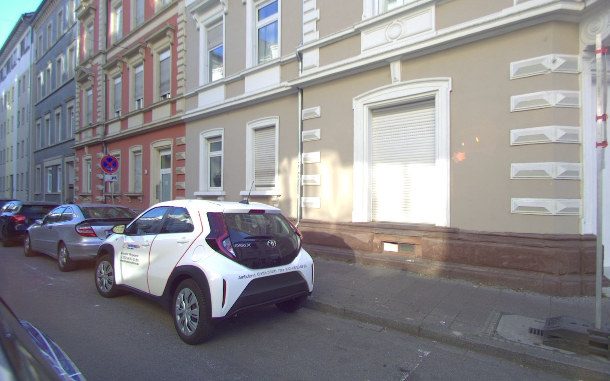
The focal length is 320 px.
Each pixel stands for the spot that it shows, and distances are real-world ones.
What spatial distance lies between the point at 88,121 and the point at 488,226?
779 inches

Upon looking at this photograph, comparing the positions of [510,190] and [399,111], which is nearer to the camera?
[510,190]

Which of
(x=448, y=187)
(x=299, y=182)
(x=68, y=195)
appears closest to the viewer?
(x=448, y=187)

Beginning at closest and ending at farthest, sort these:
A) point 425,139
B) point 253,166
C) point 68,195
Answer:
point 425,139, point 253,166, point 68,195

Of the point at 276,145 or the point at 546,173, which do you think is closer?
the point at 546,173

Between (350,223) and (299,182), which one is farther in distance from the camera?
(299,182)

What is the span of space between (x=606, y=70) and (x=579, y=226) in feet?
9.10

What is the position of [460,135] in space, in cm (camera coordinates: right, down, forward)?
(285, -93, 564)

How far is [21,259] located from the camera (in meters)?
7.95

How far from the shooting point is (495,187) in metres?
5.26

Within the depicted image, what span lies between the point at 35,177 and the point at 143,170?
58.8 ft

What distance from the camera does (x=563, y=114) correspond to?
479 cm

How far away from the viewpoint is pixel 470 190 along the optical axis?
217 inches

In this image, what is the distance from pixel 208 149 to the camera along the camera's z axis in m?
11.0

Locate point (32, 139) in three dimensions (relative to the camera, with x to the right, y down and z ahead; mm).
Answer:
(-21312, -3839, 25216)

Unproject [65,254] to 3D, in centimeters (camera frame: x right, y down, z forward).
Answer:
(-478, 129, 644)

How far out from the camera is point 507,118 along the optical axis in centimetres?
518

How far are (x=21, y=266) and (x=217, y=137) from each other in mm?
5995

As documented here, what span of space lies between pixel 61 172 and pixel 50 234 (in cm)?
1675

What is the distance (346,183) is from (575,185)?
12.7ft

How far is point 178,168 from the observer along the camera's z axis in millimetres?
11748

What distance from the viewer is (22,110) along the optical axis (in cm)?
2738

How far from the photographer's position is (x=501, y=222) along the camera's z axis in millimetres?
5199
